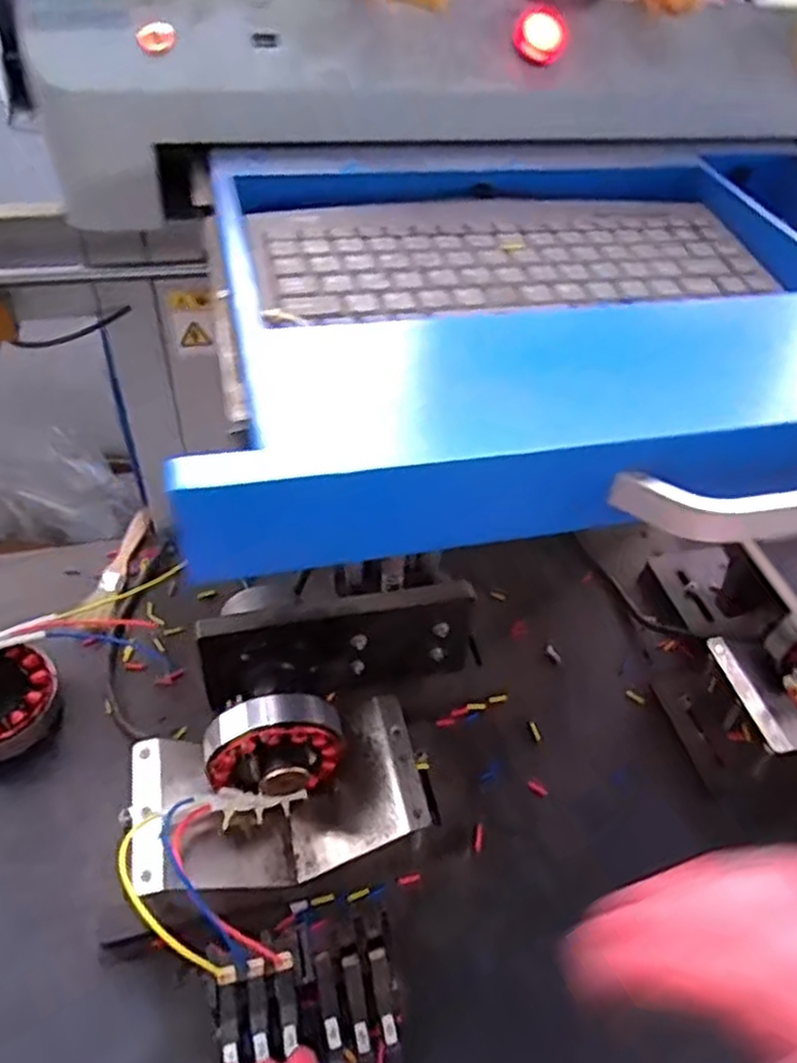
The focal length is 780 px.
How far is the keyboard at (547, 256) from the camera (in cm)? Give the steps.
Opposite edges: (258, 271), (737, 239)
Real size ≈ 28.1 cm
Size in pixels = sqrt((737 - 258)^2 + (271 - 239)^2) = 480 px
Depth = focal length * real size / size in pixels = 780 * 28.1 / 480 = 45.7 cm
